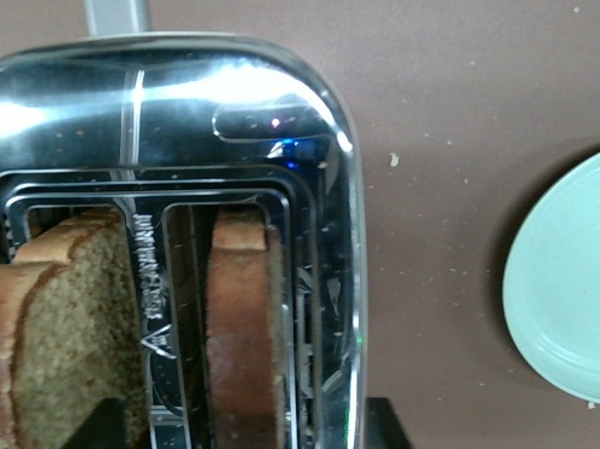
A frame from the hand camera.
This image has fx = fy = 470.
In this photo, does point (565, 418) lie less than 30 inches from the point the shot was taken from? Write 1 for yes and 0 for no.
1
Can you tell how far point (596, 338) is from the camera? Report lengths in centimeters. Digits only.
35.6
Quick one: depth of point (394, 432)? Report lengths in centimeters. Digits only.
12.8
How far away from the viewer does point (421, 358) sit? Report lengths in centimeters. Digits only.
37.3
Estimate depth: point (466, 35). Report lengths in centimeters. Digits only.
31.2
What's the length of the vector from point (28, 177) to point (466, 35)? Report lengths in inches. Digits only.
10.8
